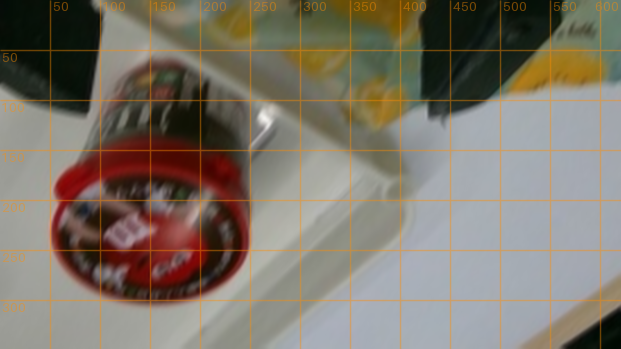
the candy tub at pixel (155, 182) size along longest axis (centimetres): 9.4
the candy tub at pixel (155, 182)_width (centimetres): 5.8
